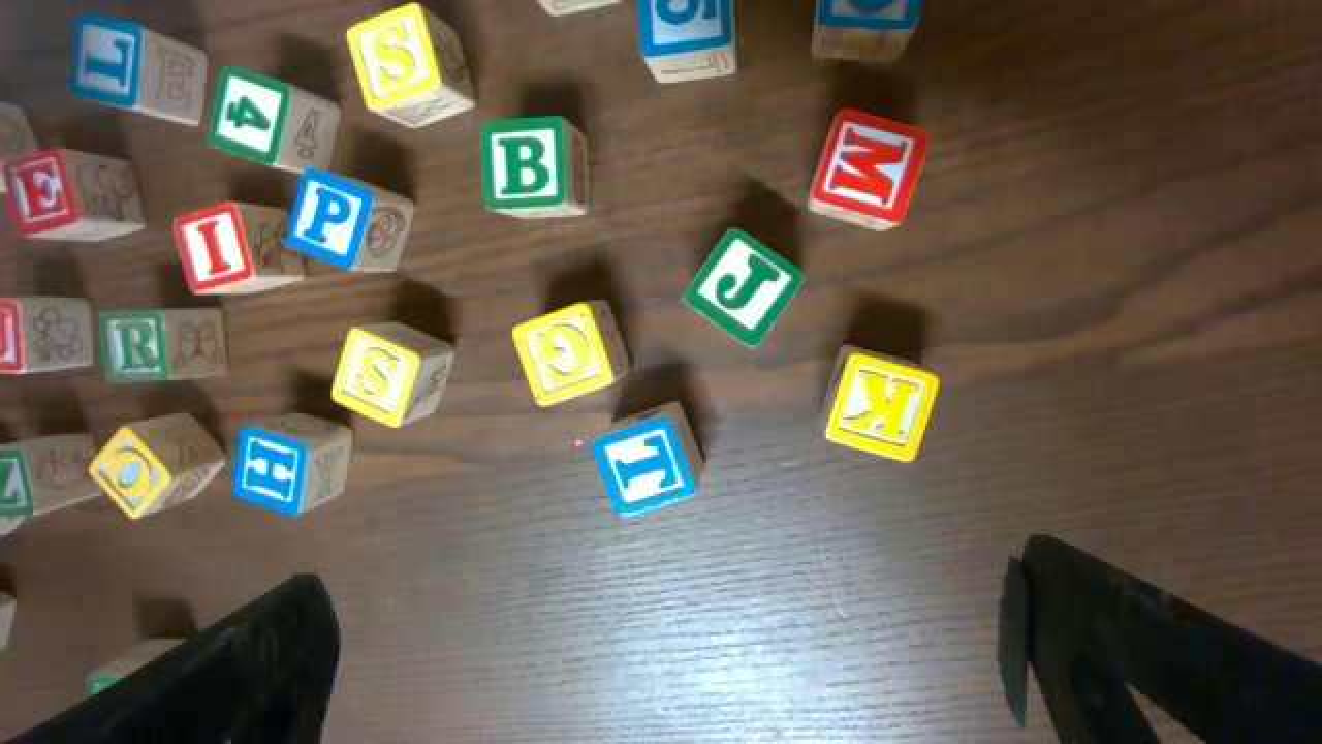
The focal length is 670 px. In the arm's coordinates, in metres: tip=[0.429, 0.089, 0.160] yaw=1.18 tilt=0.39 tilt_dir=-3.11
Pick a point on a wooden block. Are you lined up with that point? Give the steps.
Wooden block: pixel (397, 362)
Spot straight below the gripper: (730, 429)
Error right in the picture ≈ -0.120 m
Error up in the picture ≈ 0.026 m
Picture right, in the arm's axes = (cos(yaw), sin(yaw)) = (cos(1.18), sin(1.18)) = (0.381, 0.925)
Picture up, in the arm's axes = (-sin(yaw), cos(yaw)) = (-0.925, 0.381)
Move = error right · picture right + error up · picture up = -0.120 · (0.381, 0.925) + 0.026 · (-0.925, 0.381) = (-0.070, -0.101) m
New position = tip + move = (0.429, 0.089) + (-0.070, -0.101) = (0.359, -0.012) m
Length of the move = √((-0.070)² + (-0.101)²) = 0.123 m
Lined up (within 0.02 m)? 0.123 ≥ 0.02, so no
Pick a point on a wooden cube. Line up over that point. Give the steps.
Wooden cube: pixel (158, 463)
Spot straight below the gripper: (730, 429)
Error right in the picture ≈ -0.230 m
Error up in the picture ≈ -0.016 m
Picture right, in the arm's axes = (cos(yaw), sin(yaw)) = (cos(1.18), sin(1.18)) = (0.381, 0.925)
Picture up, in the arm's axes = (-sin(yaw), cos(yaw)) = (-0.925, 0.381)
Move = error right · picture right + error up · picture up = -0.230 · (0.381, 0.925) + (-0.016) · (-0.925, 0.381) = (-0.073, -0.219) m
New position = tip + move = (0.429, 0.089) + (-0.073, -0.219) = (0.356, -0.130) m
Length of the move = √((-0.073)² + (-0.219)²) = 0.231 m
Lined up before the move (within 0.02 m)? 0.231 ≥ 0.02, so no
